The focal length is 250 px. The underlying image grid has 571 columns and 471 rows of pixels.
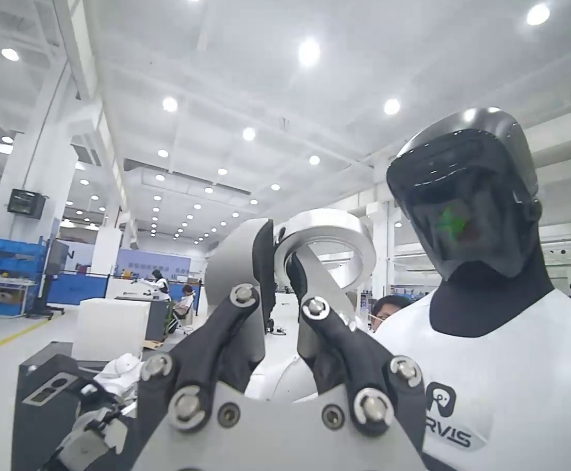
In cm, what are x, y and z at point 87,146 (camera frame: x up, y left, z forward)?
(219.2, 484.7, 578.7)

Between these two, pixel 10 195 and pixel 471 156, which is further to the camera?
pixel 10 195

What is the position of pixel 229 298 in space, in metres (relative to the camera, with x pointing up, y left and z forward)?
(-0.022, 0.020, 0.087)

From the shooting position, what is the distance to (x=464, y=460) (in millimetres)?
214

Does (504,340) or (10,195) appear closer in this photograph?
(504,340)

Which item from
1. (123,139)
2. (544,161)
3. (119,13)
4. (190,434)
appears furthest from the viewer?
(123,139)

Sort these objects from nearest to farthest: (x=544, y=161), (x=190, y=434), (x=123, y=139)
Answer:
(x=190, y=434) → (x=544, y=161) → (x=123, y=139)

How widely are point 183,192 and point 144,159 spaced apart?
1.48 metres

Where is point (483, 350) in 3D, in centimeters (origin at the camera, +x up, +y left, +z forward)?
(-12.6, -21.7, 25.8)

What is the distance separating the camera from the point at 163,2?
358.3 cm

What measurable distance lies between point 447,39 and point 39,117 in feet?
23.94

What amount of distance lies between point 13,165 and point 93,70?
2.30 metres

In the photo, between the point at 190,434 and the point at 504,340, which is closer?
the point at 190,434

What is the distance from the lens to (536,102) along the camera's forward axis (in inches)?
171.43

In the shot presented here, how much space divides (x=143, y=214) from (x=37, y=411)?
337.98 inches

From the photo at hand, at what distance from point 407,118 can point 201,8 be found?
4.33 meters

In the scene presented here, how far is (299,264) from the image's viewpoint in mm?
115

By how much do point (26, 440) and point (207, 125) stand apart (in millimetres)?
6252

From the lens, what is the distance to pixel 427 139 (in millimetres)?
307

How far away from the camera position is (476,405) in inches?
8.86

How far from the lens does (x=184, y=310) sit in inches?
168.79

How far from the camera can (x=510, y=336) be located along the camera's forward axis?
254mm

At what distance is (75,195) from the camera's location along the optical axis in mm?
7239
